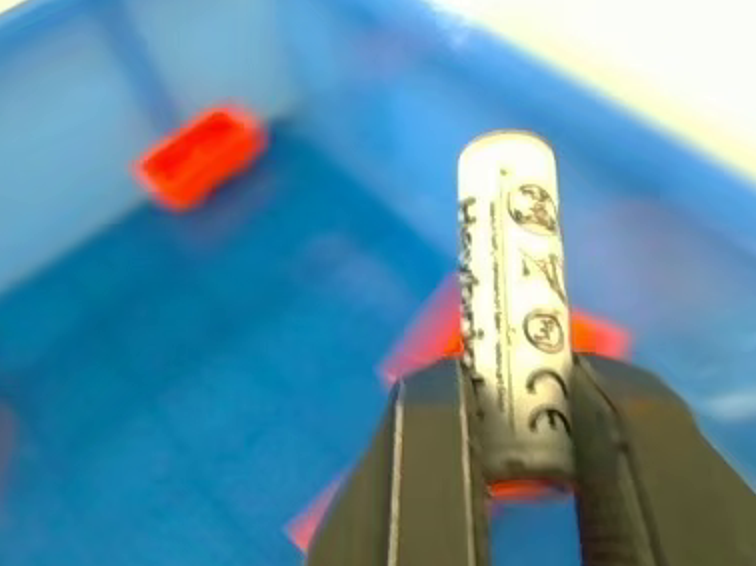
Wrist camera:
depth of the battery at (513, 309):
9.9 centimeters
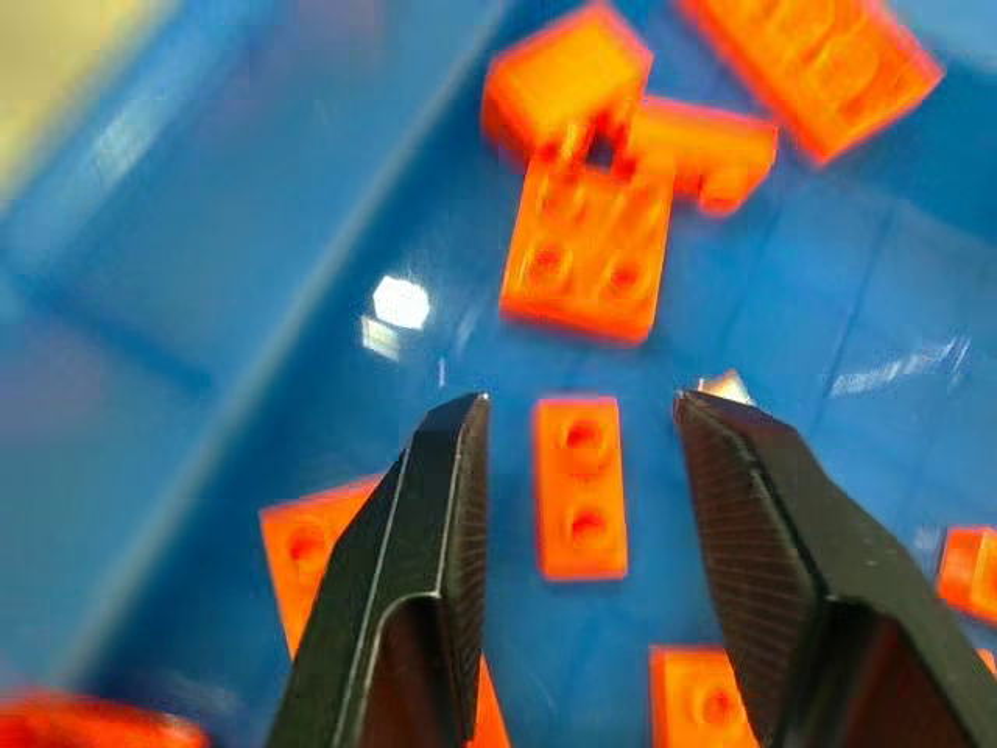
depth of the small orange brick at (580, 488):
11.6 centimeters
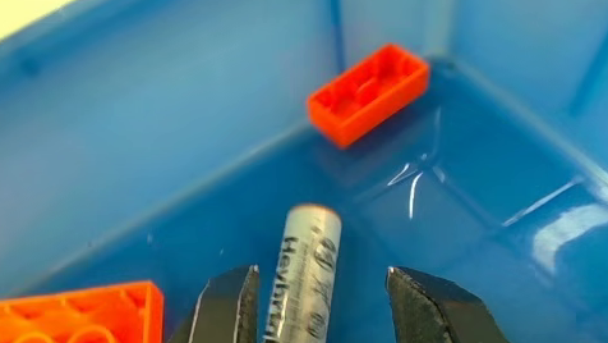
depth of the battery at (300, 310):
12.4 centimeters
